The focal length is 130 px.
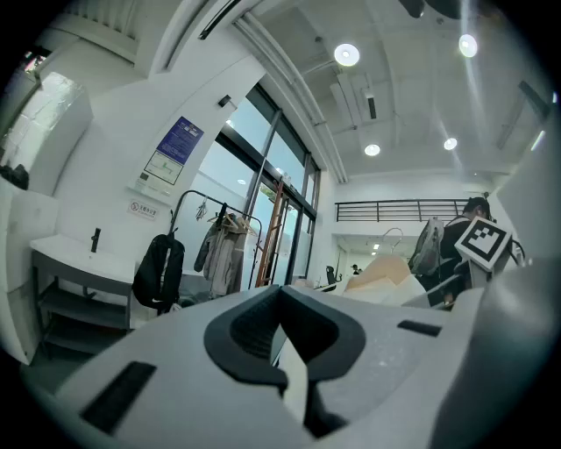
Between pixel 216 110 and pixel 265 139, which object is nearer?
pixel 216 110

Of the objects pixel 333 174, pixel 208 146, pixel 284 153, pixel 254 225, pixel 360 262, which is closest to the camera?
pixel 208 146

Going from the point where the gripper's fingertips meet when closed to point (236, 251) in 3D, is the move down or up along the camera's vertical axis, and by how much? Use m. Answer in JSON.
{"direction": "down", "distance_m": 0.241}

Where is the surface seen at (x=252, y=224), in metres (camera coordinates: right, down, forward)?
(-0.448, 0.051, 2.163)

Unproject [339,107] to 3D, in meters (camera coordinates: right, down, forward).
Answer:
(1.746, -3.308, 2.931)

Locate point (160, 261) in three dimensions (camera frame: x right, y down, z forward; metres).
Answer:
(-0.881, 0.299, 0.775)

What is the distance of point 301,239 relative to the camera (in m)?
3.547

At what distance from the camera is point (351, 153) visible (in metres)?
4.715

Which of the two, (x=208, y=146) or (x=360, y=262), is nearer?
(x=208, y=146)

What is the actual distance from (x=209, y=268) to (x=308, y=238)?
3.044 metres

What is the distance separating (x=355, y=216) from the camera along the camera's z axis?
4567 mm

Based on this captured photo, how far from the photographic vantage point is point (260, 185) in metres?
2.331

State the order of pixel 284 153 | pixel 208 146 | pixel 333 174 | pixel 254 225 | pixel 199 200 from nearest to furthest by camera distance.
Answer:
1. pixel 208 146
2. pixel 199 200
3. pixel 254 225
4. pixel 284 153
5. pixel 333 174

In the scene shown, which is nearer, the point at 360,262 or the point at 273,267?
the point at 273,267

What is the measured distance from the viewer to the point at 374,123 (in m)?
3.242

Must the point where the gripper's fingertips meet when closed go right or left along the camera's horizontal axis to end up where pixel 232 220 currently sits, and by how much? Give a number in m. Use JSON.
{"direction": "left", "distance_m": 0.497}

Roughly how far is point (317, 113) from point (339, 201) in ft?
10.849

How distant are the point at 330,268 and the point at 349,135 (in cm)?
458.0

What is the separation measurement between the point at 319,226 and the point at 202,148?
3.679 metres

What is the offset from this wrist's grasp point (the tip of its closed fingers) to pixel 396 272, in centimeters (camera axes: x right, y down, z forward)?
(21.5, 4.3, 8.5)

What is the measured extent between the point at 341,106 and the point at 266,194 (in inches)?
136.97

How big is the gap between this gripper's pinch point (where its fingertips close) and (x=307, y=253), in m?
3.933

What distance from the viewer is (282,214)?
2.760m

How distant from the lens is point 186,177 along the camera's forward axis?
107.3cm

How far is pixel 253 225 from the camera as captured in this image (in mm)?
2193

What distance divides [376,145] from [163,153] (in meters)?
5.329

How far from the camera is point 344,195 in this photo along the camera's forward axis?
198.33 inches
